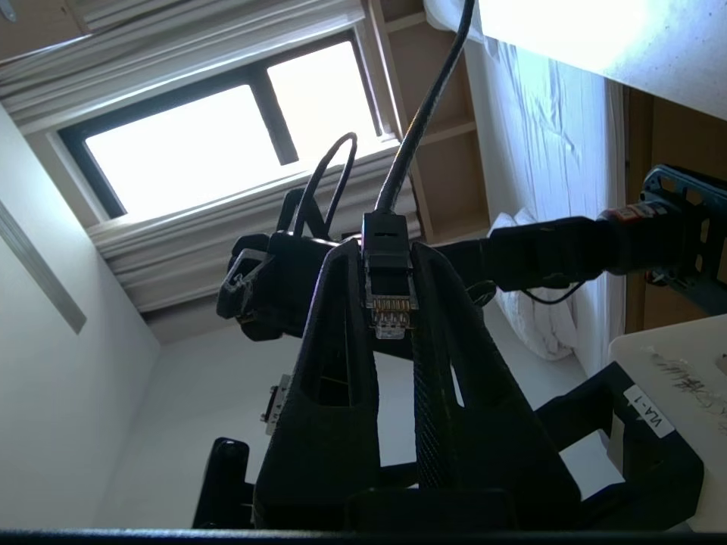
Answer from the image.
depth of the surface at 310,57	97.5 in
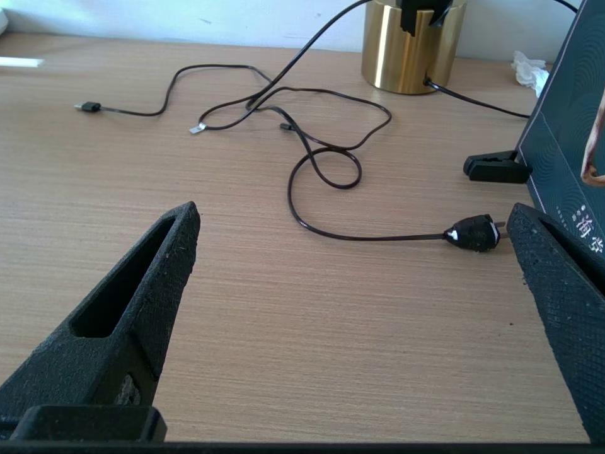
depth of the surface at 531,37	23.5 in
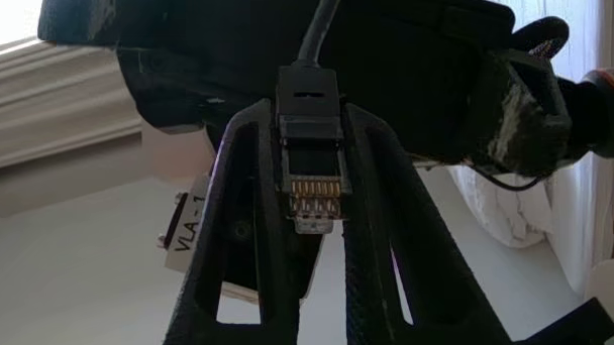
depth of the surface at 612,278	14.1 in
